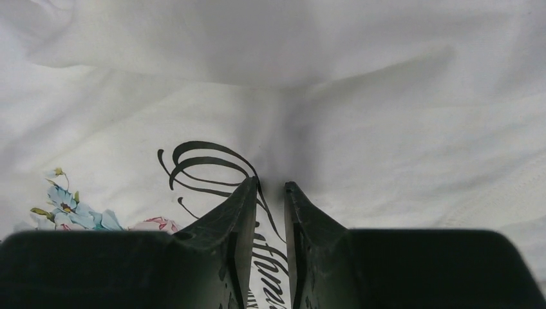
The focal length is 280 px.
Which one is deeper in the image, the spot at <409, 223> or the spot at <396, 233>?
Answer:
The spot at <409, 223>.
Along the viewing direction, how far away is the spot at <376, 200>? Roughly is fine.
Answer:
15 cm.
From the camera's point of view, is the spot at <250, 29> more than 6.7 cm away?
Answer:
Yes.
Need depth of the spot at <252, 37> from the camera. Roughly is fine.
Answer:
11 cm.
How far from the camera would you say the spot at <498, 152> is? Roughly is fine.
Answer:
12 cm.
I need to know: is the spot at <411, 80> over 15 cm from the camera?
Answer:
No.
